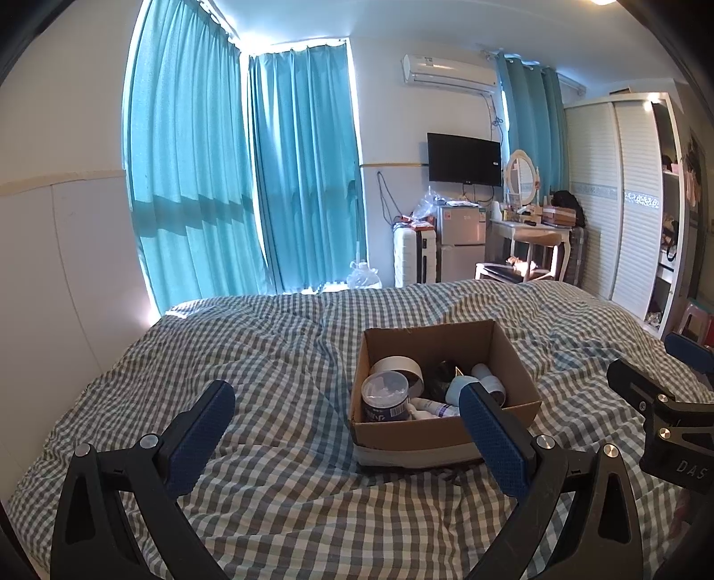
What distance is pixel 525,140 from the camera at?

190 centimetres

How long would a straight line from pixel 186,416 to pixel 512,224 be?

242 centimetres

Estimate the distance between the camera and pixel 272,458.

26 centimetres

Need depth of pixel 186,416 from the camera.

8 centimetres

Camera-to-pixel 512,224 range?

190 centimetres

